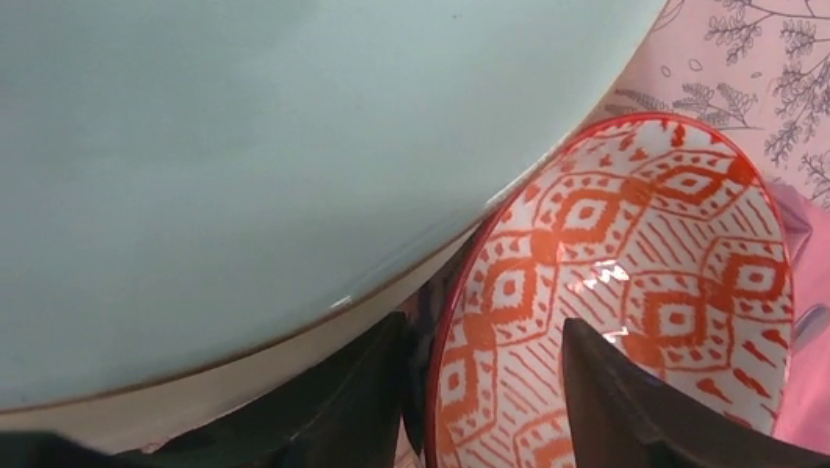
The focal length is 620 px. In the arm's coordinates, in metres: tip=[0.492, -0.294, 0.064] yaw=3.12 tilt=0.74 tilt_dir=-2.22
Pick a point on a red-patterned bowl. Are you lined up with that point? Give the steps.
Red-patterned bowl: at (644, 234)
Spot straight below the gripper: (475, 323)
Offset right in the picture ≈ 0.052 m
Offset up in the picture ≈ 0.017 m
Picture right, in the arm's axes = (cos(yaw), sin(yaw)) = (cos(3.12), sin(3.12)) = (-1.000, 0.022)
Picture up, in the arm's axes = (-sin(yaw), cos(yaw)) = (-0.022, -1.000)
Move = offset right × picture right + offset up × picture up = 0.052 × (-1.000, 0.022) + 0.017 × (-0.022, -1.000) = (-0.052, -0.016) m
Goal = tip + move = (0.492, -0.294) + (-0.052, -0.016) = (0.440, -0.310) m
Distance to move = √((-0.052)² + (-0.016)²) = 0.054 m
Lined up (within 0.02 m)? 0.054 ≥ 0.02, so no
